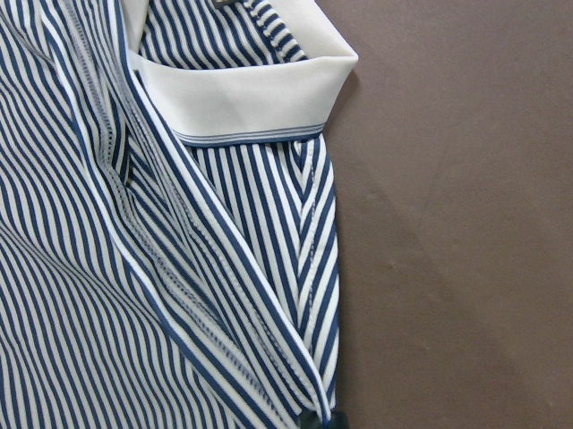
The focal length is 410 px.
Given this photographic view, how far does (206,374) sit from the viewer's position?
0.19 m

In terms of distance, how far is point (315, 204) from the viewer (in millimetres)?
202

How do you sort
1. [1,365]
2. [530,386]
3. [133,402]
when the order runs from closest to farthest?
1. [530,386]
2. [133,402]
3. [1,365]

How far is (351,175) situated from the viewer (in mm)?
207

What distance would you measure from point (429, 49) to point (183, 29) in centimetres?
12.6

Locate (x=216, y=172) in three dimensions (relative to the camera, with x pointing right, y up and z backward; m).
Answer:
(-0.036, 0.020, -0.208)

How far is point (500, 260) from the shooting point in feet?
0.62

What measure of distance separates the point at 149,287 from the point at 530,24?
22.2 cm

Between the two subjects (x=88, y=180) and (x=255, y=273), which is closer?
(x=255, y=273)

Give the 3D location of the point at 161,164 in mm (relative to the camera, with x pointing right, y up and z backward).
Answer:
(-62, 24, -203)

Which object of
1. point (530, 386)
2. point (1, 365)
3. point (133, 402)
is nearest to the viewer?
point (530, 386)

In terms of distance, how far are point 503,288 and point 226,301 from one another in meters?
0.13

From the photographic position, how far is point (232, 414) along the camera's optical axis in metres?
0.20

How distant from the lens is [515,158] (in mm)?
191

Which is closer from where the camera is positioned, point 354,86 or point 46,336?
point 354,86

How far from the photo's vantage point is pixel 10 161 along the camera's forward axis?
24.2cm

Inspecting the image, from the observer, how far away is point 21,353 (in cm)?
23.8

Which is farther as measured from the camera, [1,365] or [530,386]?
[1,365]

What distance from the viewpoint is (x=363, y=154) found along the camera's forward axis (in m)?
0.21

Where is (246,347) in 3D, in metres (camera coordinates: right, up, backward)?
(-0.019, -0.061, -0.188)

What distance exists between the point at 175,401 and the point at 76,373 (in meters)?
0.06

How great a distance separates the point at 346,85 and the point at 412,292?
108mm

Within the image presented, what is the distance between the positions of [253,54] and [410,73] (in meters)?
0.08
